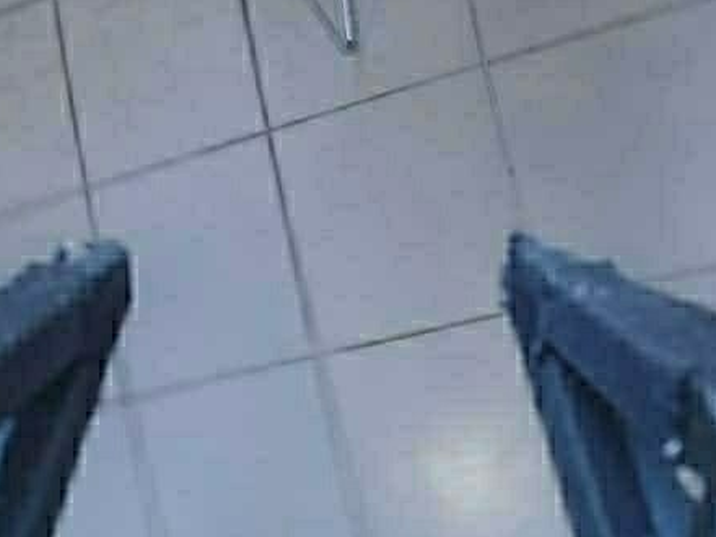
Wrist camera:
What's the range from the camera to pixel 275,61 in feet? Answer in a sentence.
I'd estimate 4 feet.
Given pixel 438,435 and pixel 33,108, return the one closer to the camera. Answer in a sentence.
Pixel 438,435 sits closer.
camera to pixel 287,285 distance pls
Measure in feet. Answer in a sentence.
It's about 4 feet away.
From where this photo was taken, how far away is pixel 334,366 in feet? Answer in a sentence.
Its depth is about 4 feet.
What's the depth of pixel 238,479 in this frame in feet? Tell me briefly.
4 feet or so.
